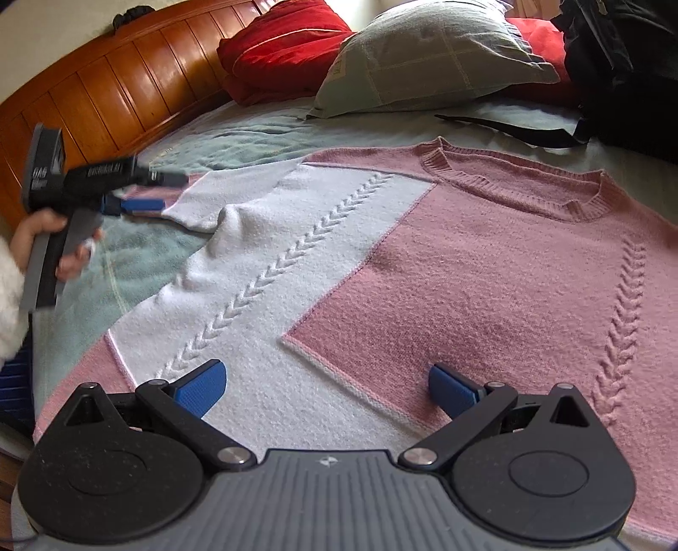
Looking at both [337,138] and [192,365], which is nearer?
[192,365]

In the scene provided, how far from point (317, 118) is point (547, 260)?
505mm

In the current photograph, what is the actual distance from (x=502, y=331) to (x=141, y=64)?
1.34 m

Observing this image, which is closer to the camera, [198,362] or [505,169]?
[198,362]

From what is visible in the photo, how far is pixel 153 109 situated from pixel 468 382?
1283 millimetres

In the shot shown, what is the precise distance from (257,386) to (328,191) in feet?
0.68

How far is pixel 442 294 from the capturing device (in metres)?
0.18

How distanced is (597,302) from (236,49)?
1108 millimetres

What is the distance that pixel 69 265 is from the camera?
0.760 feet

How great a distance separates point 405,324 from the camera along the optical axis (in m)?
0.17

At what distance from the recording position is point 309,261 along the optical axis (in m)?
0.23

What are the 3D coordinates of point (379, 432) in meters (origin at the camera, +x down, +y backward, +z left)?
(0.066, -0.135, -0.024)

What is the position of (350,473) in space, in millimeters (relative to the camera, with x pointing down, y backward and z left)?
(35, -53, -4)

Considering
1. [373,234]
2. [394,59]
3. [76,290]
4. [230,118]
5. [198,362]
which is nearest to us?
[198,362]

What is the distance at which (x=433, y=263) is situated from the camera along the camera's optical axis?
0.20 m

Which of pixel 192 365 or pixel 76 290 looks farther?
pixel 76 290

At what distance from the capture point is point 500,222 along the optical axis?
0.21m

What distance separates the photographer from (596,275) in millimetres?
149

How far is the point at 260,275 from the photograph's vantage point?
0.24 metres

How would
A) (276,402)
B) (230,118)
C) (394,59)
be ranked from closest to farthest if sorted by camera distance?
1. (276,402)
2. (394,59)
3. (230,118)

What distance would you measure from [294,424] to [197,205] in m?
0.32

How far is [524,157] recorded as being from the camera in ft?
0.90

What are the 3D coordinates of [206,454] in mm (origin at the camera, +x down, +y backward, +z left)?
(35, -57, 26)
